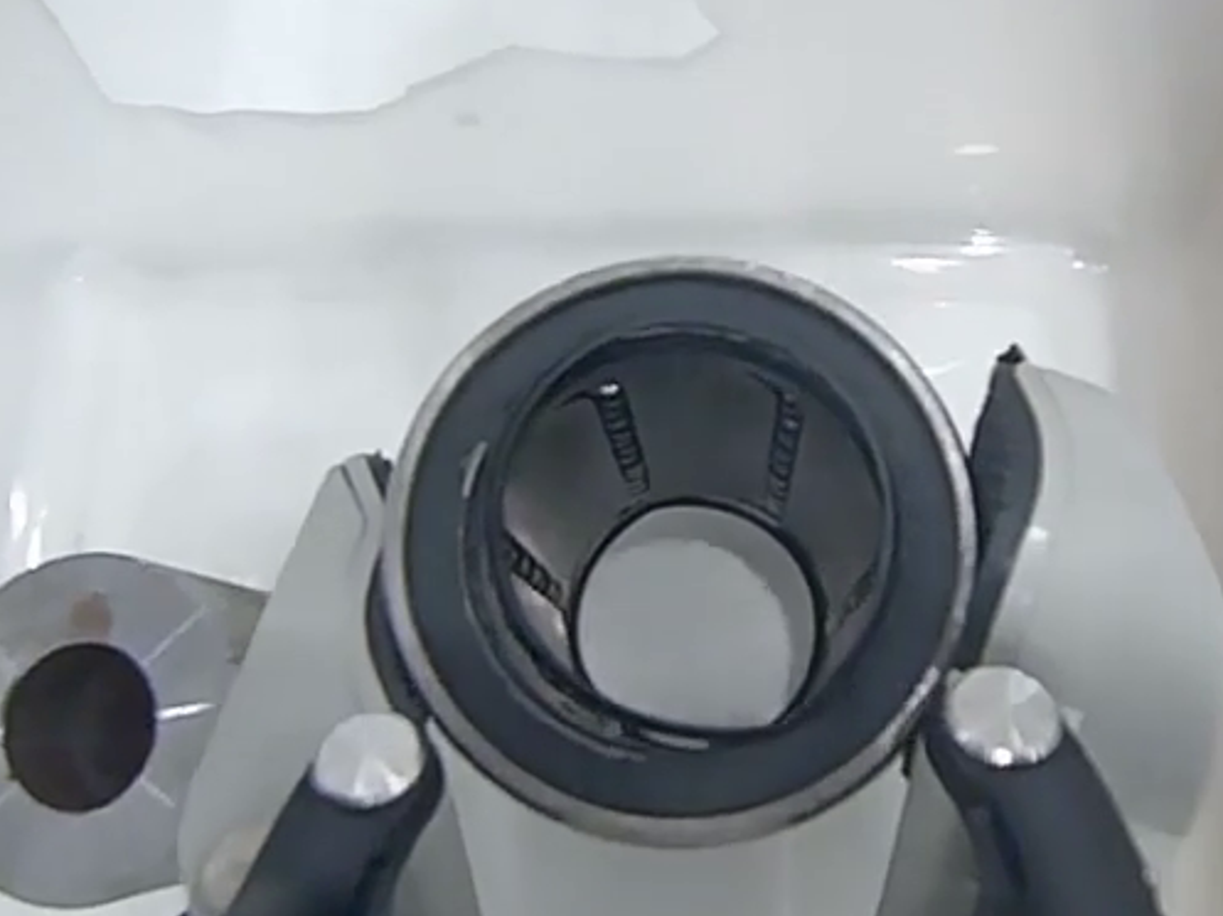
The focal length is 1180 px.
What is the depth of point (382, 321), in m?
0.18
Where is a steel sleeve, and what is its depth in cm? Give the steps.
Pixel: (65, 737)
Edges: (17, 896), (122, 555)
Apparent size = √((122 − 17)² + (896 − 555)²) = 357 px
Actual size ≈ 3.7 cm
Depth = focal length × actual size / apparent size = 1180 × 3.7 / 357 = 12.2 cm
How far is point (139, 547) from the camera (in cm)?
18.0
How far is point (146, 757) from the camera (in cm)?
13.1
